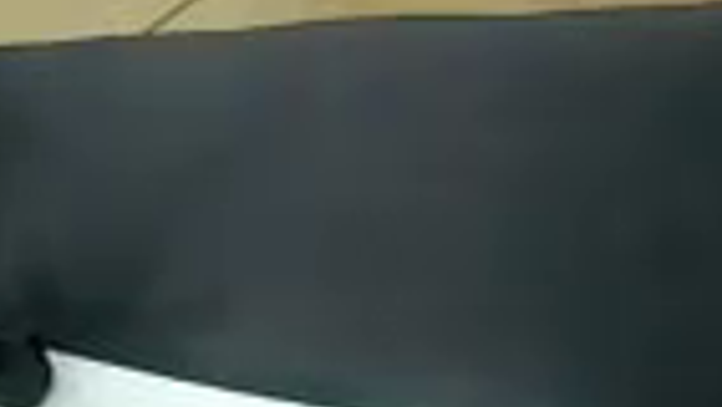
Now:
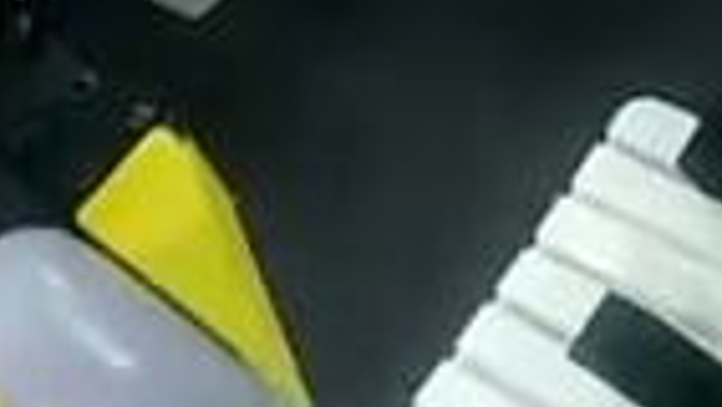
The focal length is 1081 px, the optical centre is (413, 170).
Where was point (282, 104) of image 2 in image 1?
out of view
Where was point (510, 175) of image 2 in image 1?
out of view
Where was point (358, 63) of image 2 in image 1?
out of view
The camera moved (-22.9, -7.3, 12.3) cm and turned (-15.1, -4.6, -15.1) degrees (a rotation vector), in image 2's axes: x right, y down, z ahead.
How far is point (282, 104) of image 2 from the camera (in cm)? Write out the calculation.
In image 1: out of view, so can't triangulate
Depth ≈ 36.6 cm
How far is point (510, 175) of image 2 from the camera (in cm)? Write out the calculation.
In image 1: out of view, so can't triangulate
Depth ≈ 32.6 cm
